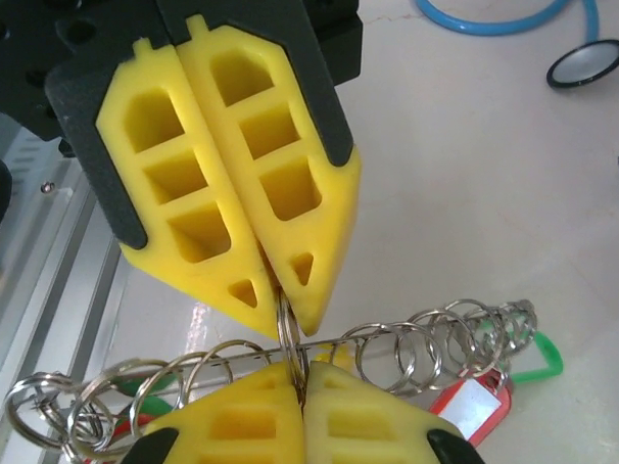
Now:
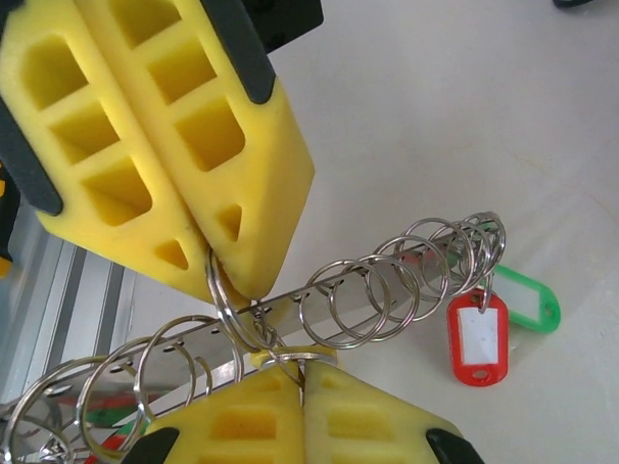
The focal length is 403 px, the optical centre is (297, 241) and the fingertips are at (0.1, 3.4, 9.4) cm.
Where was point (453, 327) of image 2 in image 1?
[446, 395]
